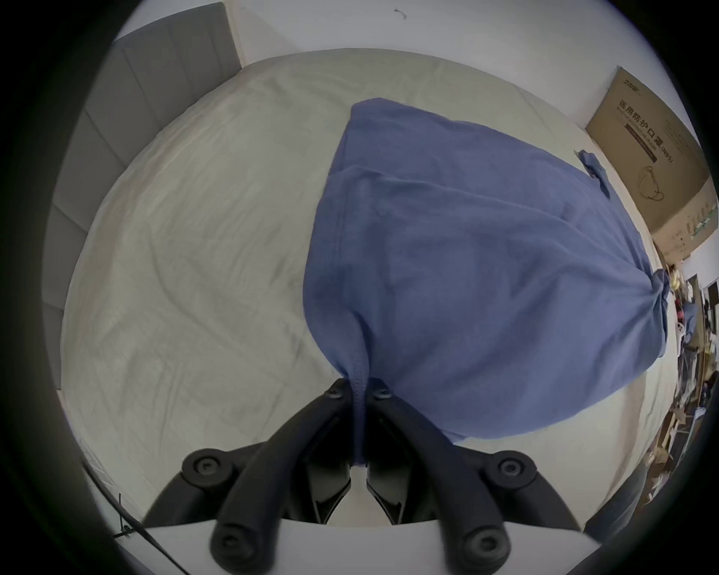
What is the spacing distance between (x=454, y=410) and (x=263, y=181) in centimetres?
22.2

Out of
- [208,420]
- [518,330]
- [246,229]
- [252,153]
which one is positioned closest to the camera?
[208,420]

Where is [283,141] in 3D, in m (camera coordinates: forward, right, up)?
(0.176, -0.079, 0.151)

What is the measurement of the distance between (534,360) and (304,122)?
1.027 feet

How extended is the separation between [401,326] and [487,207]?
4.71 inches

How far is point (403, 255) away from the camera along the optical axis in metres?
0.131

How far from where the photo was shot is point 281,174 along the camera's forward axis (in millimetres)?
158

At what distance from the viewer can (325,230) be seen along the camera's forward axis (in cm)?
13.7

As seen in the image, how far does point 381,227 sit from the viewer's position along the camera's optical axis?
0.449 ft

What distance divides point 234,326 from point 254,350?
21mm

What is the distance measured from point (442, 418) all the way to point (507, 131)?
363mm

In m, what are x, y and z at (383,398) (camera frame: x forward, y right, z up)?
(0.083, 0.010, -0.048)

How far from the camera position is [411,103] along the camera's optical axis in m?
0.210

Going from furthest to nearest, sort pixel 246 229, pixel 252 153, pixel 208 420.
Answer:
pixel 252 153, pixel 246 229, pixel 208 420

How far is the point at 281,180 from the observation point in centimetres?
15.6

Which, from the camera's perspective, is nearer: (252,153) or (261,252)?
(261,252)

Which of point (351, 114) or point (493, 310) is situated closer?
point (493, 310)

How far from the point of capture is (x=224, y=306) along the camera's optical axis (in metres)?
0.122

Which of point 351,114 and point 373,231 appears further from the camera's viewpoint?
point 351,114

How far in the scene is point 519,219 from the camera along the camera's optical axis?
5.57 inches

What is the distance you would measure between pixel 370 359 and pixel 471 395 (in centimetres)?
6.7

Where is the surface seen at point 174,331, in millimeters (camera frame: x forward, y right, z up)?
(115, -137, -32)

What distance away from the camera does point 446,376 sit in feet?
0.363
